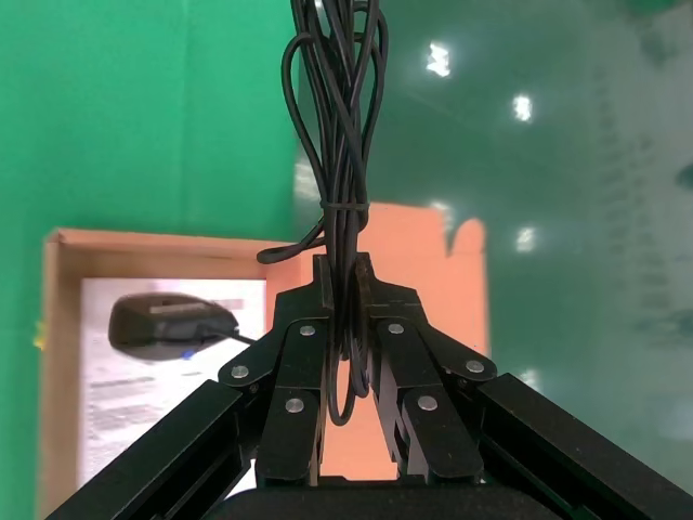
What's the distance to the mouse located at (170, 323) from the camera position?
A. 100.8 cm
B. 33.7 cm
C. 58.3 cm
B.
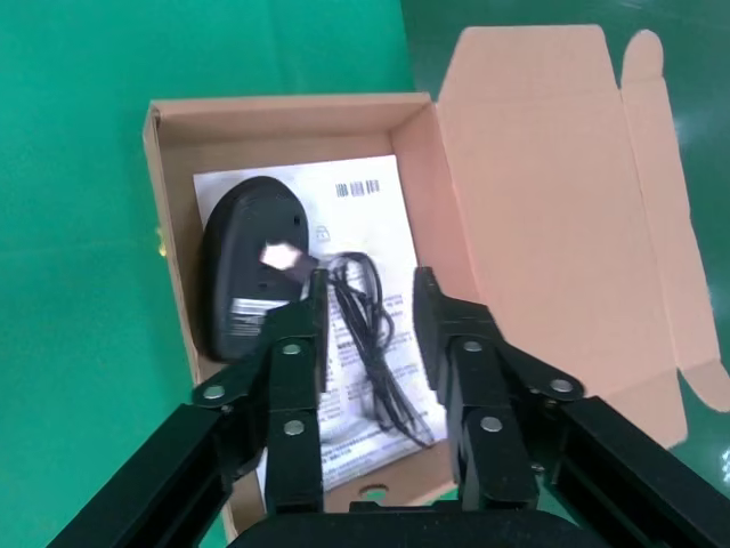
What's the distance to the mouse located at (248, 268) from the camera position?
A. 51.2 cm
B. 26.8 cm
B.
